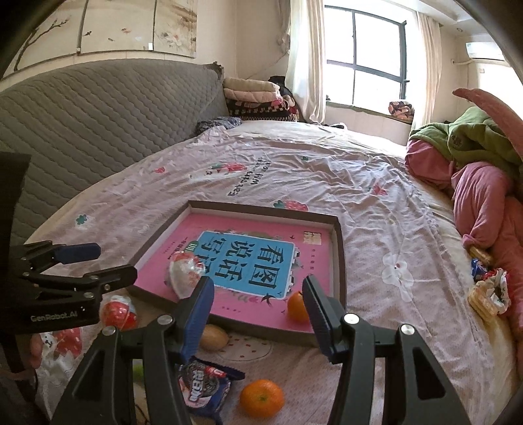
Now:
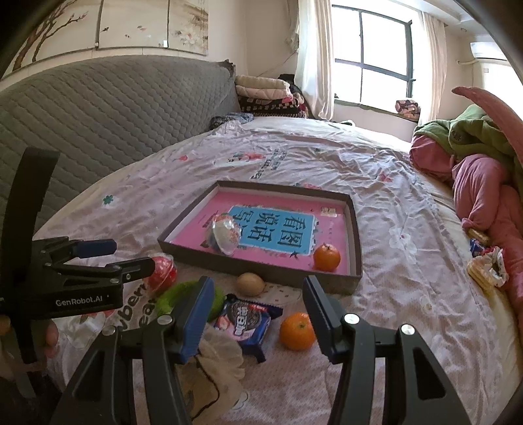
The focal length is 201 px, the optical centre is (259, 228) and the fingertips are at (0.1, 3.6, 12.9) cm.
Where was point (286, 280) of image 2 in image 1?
[255, 332]
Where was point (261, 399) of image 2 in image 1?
out of view
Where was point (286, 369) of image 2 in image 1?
out of view
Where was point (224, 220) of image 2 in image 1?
[183, 261]
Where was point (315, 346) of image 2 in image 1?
[281, 414]
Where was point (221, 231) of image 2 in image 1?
[178, 275]
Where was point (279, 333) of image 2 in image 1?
[240, 401]
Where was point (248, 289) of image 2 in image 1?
[208, 344]
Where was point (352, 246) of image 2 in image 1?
[337, 285]
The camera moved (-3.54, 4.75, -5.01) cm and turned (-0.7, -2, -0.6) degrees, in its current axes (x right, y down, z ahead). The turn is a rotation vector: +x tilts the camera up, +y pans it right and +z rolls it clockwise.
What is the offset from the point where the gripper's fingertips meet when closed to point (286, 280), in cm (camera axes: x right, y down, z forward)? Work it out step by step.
In image 1: (255, 332)
Lens distortion: too large to triangulate
Depth ≈ 25.2 cm
Right of the camera ≈ 3.4 cm
Down from the camera ≈ 6.7 cm
Offset = (right, down, depth) - fingertips = (3.4, 6.7, 25.2) - (0.1, 3.6, 12.9) = (3.3, 3.1, 12.3) cm
Between the fingers? no
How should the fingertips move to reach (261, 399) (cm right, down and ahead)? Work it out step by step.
In image 1: out of view, so can't triangulate
Depth ≈ 13.9 cm
Right of the camera ≈ 0.1 cm
Down from the camera ≈ 16.1 cm
Offset = (right, down, depth) - fingertips = (0.1, 16.1, 13.9) - (0.1, 3.6, 12.9) = (0.0, 12.5, 1.0) cm
Between the fingers? no
